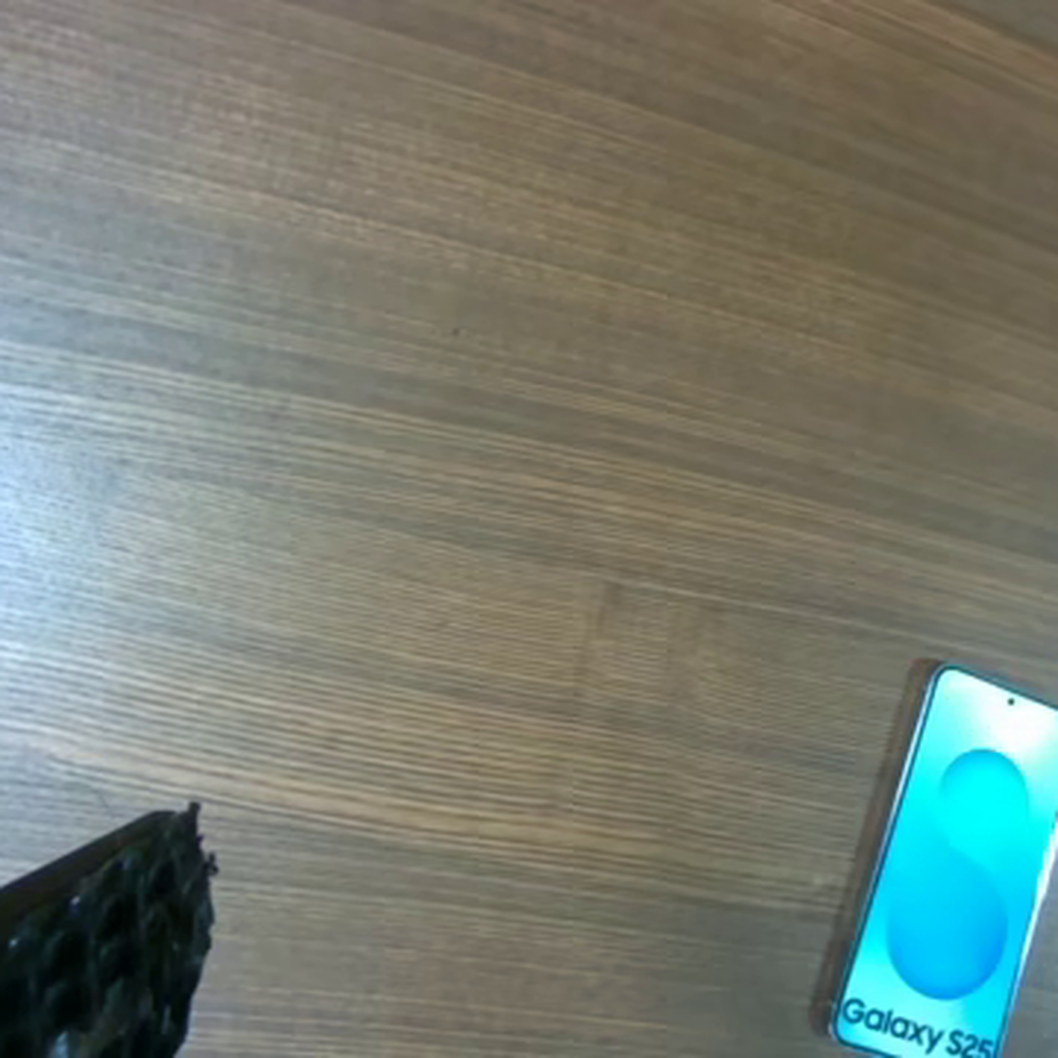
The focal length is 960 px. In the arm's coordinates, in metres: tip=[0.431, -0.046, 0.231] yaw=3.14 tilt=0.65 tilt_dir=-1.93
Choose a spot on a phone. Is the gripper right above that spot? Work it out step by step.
Phone: pixel (977, 803)
Where the gripper would land: (480, 729)
Error right in the image ≈ 0.189 m
Error up in the image ≈ -0.030 m
Image right, in the arm's axes = (cos(yaw), sin(yaw)) = (cos(3.14), sin(3.14)) = (-1.000, 0.002)
Image up, in the arm's axes = (-sin(yaw), cos(yaw)) = (-0.002, -1.000)
Move = error right * image right + error up * image up = 0.189 * (-1.000, 0.002) + (-0.030) * (-0.002, -1.000) = (-0.189, 0.030) m
Goal = tip + move = (0.431, -0.046) + (-0.189, 0.030) = (0.242, -0.016) m
Distance to move = sqrt((-0.189)^2 + 0.030^2) = 0.191 m
Lined up (within 0.02 m)? 0.191 >= 0.02, so no
